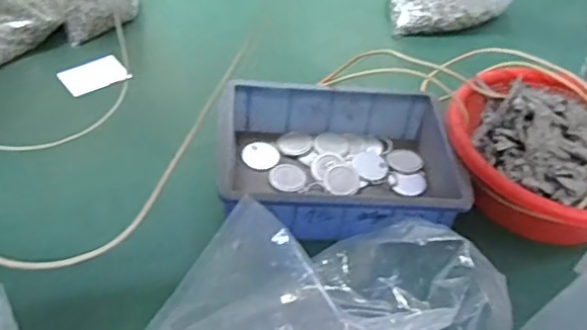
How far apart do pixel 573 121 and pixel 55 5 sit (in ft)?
2.115

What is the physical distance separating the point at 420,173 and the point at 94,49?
1.473 feet

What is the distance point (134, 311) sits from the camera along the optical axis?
1.889 feet

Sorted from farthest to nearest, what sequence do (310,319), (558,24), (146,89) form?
(558,24) > (146,89) > (310,319)

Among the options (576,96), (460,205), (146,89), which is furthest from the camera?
(146,89)

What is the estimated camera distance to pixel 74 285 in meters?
0.552

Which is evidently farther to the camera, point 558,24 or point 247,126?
point 558,24

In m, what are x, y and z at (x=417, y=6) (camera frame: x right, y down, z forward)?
(0.186, -0.237, 0.886)

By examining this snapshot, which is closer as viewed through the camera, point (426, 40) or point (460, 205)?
point (460, 205)

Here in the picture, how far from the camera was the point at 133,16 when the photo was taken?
0.828 meters

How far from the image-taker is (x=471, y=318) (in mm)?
433

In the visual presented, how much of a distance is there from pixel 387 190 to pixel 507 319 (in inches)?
8.93

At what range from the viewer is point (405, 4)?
89.5 centimetres

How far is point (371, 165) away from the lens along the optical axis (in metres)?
0.666

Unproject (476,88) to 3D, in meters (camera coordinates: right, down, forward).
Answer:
(0.201, -0.084, 0.650)

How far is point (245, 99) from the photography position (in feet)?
2.187

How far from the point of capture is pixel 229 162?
1.833 feet

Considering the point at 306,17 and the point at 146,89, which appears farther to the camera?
the point at 306,17

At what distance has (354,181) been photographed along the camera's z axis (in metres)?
0.643

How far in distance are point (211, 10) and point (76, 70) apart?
230mm

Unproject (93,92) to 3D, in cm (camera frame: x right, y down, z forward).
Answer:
(-24.7, -8.9, 73.1)

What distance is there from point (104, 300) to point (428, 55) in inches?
22.41

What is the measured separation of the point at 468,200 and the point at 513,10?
1.637ft
